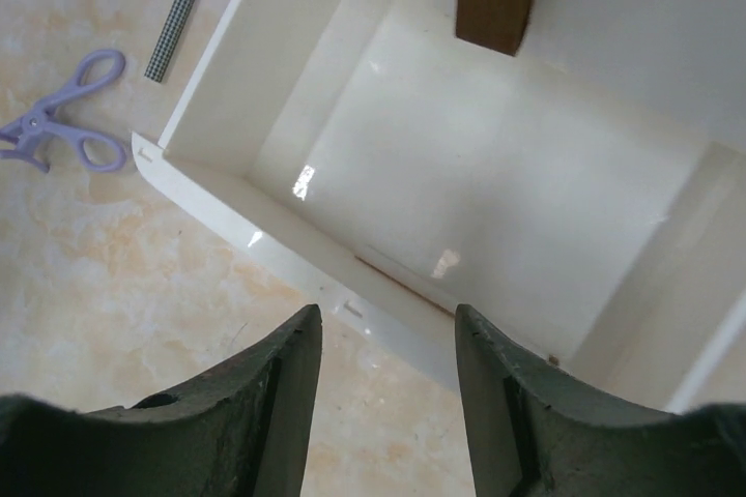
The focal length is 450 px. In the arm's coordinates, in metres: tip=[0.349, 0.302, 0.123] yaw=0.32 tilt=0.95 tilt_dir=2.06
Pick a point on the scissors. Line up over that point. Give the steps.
Scissors: pixel (35, 126)
Spot straight below the gripper: (424, 302)
Offset right in the picture ≈ -0.264 m
Offset up in the picture ≈ 0.112 m
Picture right, in the arm's axes = (cos(yaw), sin(yaw)) = (cos(0.32), sin(0.32)) = (0.949, 0.315)
Picture up, in the arm's axes = (-sin(yaw), cos(yaw)) = (-0.315, 0.949)
Move = offset right × picture right + offset up × picture up = -0.264 × (0.949, 0.315) + 0.112 × (-0.315, 0.949) = (-0.286, 0.023) m
Target = tip + move = (0.349, 0.302) + (-0.286, 0.023) = (0.063, 0.325) m
Distance to move = √((-0.286)² + 0.023²) = 0.287 m
Lined up before the move (within 0.02 m)? 0.287 ≥ 0.02, so no
